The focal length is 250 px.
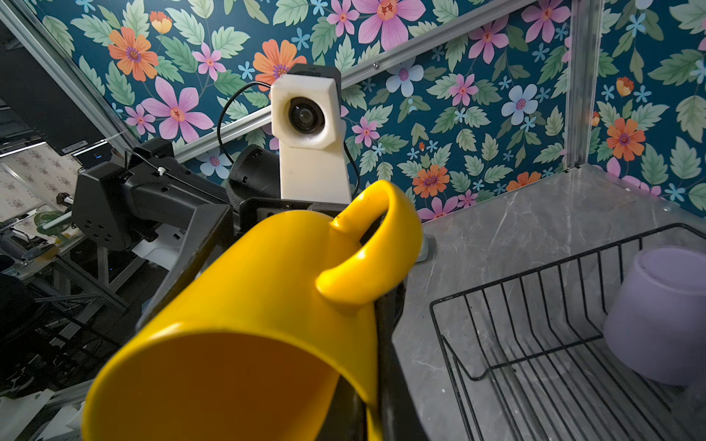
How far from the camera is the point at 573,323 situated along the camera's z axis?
14.69 inches

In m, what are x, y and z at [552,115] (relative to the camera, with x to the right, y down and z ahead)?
(0.461, -0.231, 0.628)

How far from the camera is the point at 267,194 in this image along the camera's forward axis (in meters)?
0.237

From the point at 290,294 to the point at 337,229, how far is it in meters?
0.034

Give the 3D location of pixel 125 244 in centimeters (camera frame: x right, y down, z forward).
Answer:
(-29.0, 3.6, 29.3)

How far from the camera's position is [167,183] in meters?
0.268

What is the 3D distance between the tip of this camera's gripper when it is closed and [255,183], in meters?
0.193

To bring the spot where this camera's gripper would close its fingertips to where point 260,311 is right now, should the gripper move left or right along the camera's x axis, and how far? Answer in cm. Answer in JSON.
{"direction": "left", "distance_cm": 2.6}

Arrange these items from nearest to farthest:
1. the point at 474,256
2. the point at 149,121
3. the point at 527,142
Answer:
the point at 474,256 < the point at 149,121 < the point at 527,142

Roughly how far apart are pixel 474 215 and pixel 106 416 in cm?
65.8

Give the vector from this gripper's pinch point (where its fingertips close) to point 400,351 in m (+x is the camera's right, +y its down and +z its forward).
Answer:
(0.056, 0.181, 0.344)

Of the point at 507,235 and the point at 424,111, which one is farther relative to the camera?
the point at 424,111

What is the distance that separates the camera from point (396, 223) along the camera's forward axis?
7.3 centimetres

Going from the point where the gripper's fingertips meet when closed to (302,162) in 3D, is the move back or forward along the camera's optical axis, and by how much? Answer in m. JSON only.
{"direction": "forward", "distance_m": 0.066}

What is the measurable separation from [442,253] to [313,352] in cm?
54.9

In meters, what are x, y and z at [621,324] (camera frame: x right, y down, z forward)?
(0.293, 0.123, 0.289)

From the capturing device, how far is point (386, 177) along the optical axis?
2.249 feet

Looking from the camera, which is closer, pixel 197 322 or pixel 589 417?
pixel 197 322

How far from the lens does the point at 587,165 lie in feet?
2.082

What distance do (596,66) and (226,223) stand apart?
2.515 ft

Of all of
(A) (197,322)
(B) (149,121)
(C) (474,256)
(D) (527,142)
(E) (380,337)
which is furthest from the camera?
(D) (527,142)

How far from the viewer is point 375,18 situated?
509 mm

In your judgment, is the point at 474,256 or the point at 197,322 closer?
the point at 197,322

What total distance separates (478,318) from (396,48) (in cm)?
51.7

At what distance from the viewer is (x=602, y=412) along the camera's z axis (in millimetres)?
293

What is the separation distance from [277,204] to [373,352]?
5.12 inches

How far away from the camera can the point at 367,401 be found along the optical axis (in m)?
0.065
